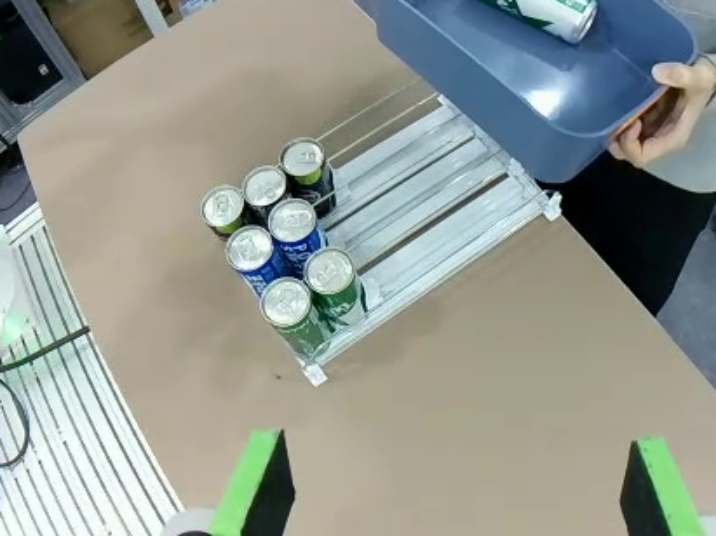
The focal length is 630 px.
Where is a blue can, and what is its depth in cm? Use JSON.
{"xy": [295, 225], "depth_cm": 64.2}
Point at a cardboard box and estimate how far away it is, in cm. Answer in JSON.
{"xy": [101, 25], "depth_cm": 179.4}
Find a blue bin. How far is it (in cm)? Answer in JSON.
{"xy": [511, 98], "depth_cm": 51.9}
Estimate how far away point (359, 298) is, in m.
0.687
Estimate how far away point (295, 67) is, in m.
0.901
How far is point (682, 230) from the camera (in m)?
0.963
